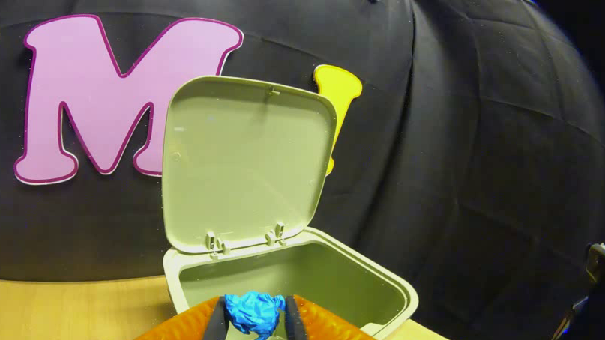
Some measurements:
> What's the depth to the spot at pixel 262,179?
9.7 inches
> Let me know the depth of the bin located at 402,287.
8.5 inches
> What is the depth separation between the crumpled paper located at 255,314 and the spot at pixel 429,58, the farther of the two?
19.4 inches
